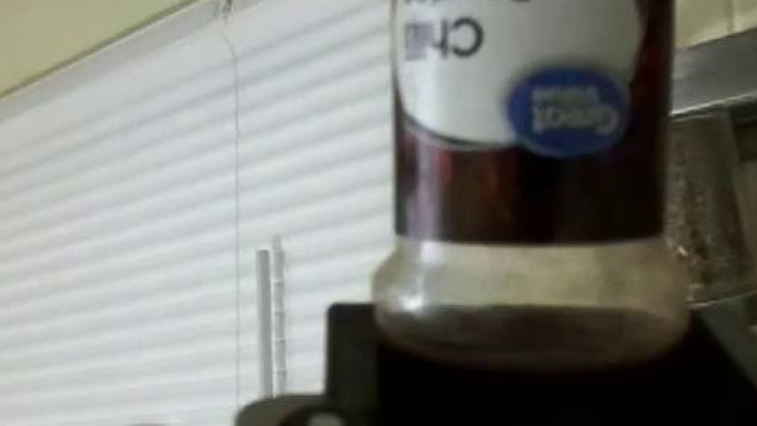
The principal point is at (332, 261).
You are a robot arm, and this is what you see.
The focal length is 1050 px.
<question>Please state where the round white label is relative to the camera as three numbers (x, y, z) in inches, using axes x right, y down, z forward.</question>
<answer>(0.9, -1.3, 5.4)</answer>
<question>What is the position of the blue badge expressed in the camera frame? Axes: x right, y down, z forward. Answer in inches.</question>
<answer>(1.2, -0.8, 5.4)</answer>
